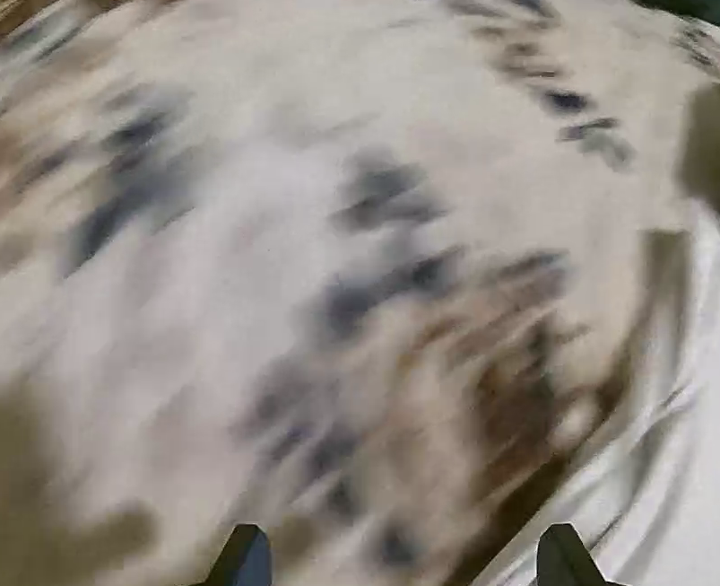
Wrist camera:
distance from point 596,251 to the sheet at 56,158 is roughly 34.2 centimetres
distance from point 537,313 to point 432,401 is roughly 8.4 centimetres
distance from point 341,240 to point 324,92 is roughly 12.7 centimetres
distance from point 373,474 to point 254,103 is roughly 24.9 centimetres
